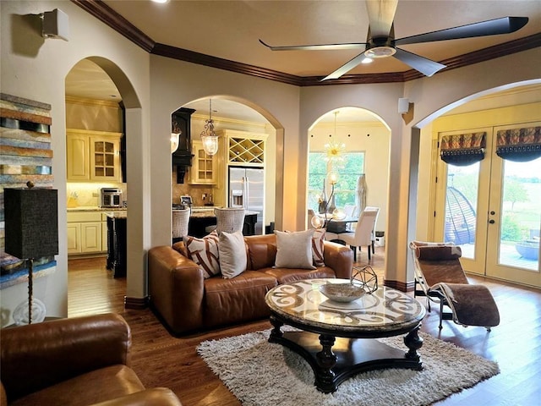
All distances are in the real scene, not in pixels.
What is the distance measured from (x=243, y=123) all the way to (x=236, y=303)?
5.70 meters

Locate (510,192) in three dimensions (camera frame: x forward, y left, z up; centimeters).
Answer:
(548, -385, 17)

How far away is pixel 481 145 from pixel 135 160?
540cm

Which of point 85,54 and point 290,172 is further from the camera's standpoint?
point 290,172

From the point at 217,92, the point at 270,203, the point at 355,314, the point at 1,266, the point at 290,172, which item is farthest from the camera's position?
the point at 270,203

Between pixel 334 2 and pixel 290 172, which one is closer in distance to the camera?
pixel 334 2

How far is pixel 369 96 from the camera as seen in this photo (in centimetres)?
493

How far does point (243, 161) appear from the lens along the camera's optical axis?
7941 millimetres

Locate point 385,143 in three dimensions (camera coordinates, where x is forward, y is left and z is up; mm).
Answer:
(8367, -2815, 1454)

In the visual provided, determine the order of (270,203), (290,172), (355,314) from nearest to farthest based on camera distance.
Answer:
(355,314) → (290,172) → (270,203)

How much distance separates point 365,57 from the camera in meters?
2.71

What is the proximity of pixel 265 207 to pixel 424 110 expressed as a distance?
481 centimetres

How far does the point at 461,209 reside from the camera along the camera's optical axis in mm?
6102

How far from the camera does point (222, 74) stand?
4426mm

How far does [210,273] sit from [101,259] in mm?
3703

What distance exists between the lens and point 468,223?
603 cm

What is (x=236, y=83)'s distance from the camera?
4.54m

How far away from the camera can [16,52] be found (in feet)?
7.16

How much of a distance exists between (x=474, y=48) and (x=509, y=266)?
3540 millimetres

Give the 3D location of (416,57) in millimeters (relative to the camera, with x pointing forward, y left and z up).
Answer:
(2686, -1142, 1142)

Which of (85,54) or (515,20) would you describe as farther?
(85,54)

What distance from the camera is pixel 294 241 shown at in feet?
13.9

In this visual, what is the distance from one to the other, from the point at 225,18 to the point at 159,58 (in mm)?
1142
